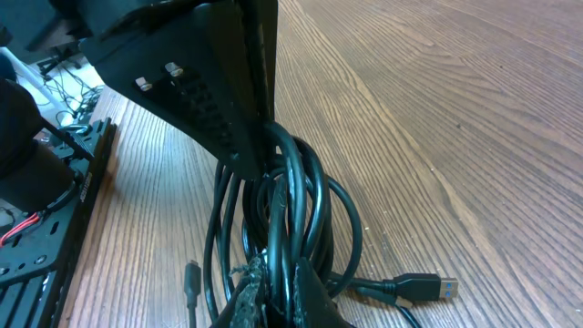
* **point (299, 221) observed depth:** 0.10 m
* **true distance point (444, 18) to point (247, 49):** 0.47 m
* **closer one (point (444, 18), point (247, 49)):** Point (247, 49)
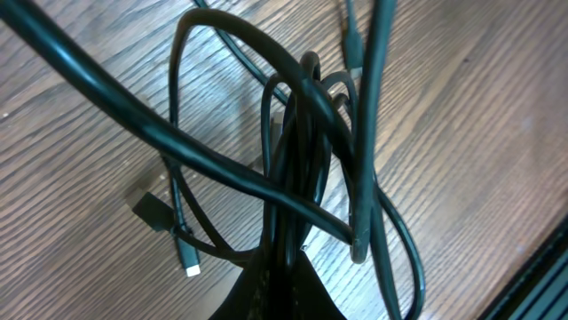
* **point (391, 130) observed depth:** 0.22 m
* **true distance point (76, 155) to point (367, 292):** 0.23 m
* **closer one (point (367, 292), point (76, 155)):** Point (76, 155)
